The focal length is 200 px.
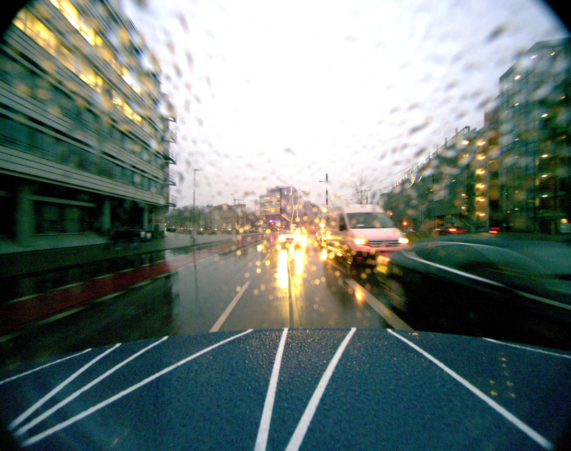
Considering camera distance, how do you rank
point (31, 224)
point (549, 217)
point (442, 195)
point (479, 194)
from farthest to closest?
point (442, 195) → point (479, 194) → point (549, 217) → point (31, 224)

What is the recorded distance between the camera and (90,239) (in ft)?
52.6

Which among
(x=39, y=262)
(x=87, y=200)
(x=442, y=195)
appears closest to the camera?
(x=39, y=262)

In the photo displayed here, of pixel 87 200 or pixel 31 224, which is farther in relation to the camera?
pixel 87 200

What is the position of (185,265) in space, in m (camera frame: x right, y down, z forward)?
(-4.61, 1.74, 9.17)

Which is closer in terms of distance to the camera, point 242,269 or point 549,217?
point 242,269

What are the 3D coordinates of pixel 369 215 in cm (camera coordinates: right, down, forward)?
(344, -51, 828)

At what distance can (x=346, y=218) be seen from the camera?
8.31 metres

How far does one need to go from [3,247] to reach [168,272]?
10.8m

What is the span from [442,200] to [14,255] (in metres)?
74.4

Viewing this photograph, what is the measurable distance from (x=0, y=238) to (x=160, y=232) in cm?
1877

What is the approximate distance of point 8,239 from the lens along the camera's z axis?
438 inches

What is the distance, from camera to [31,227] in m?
11.7

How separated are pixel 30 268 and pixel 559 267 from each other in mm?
15053

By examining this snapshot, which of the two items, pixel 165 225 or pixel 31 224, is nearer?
pixel 31 224

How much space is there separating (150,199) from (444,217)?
71.3m

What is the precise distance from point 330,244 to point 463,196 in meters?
55.8

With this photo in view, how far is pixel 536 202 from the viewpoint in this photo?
3253 centimetres

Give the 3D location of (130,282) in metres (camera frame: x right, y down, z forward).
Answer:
(-5.12, 1.78, 6.57)

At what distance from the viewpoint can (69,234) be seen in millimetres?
14750

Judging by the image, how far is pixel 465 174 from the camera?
1748 inches

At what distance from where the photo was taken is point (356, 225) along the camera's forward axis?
29.6 ft

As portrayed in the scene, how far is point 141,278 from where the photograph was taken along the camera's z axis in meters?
7.03
